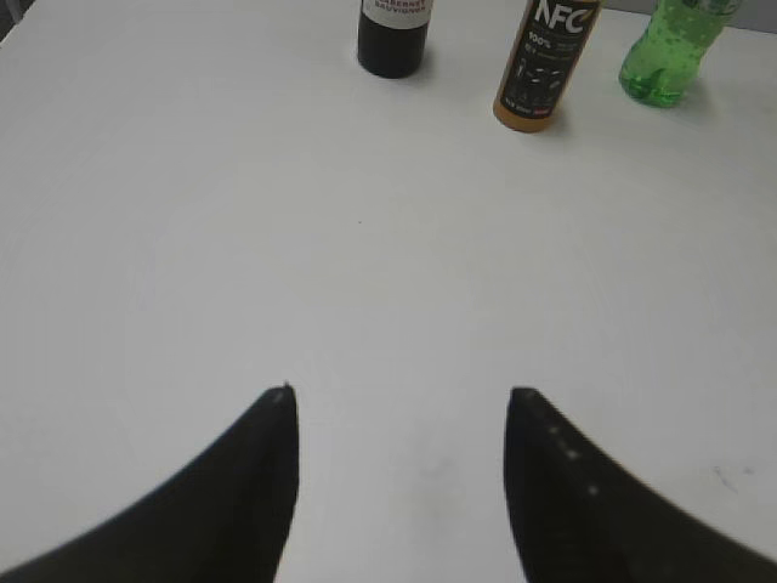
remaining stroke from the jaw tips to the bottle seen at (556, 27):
37.2 centimeters
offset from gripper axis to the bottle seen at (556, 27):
11.5 centimeters right, then 8.8 centimeters up
